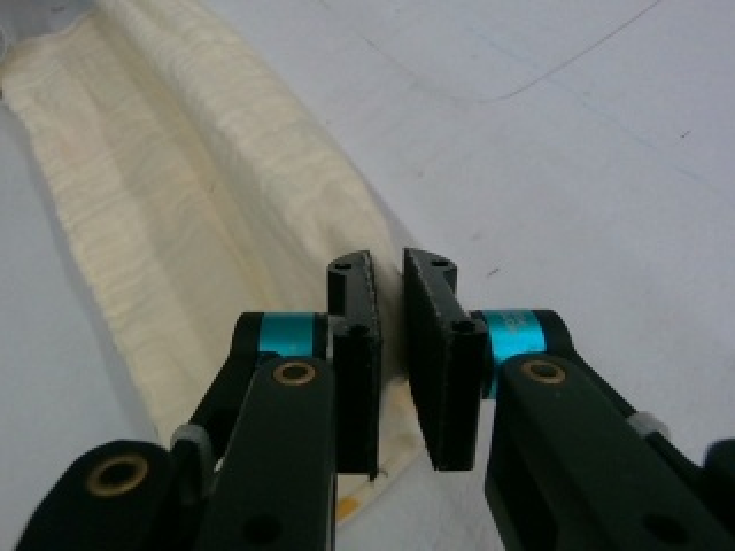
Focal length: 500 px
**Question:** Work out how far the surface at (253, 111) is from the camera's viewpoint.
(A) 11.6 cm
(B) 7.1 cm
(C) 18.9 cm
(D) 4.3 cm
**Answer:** (C)

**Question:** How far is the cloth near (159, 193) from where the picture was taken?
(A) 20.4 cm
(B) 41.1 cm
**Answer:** (A)

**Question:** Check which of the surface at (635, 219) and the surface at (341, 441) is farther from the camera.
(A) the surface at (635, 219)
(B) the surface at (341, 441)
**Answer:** (A)

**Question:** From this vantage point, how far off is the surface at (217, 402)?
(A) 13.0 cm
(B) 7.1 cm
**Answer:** (B)

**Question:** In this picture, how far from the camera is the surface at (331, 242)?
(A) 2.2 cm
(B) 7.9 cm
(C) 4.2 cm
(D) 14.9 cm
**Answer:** (D)

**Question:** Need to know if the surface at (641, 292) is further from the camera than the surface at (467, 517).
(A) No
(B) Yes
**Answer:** (B)

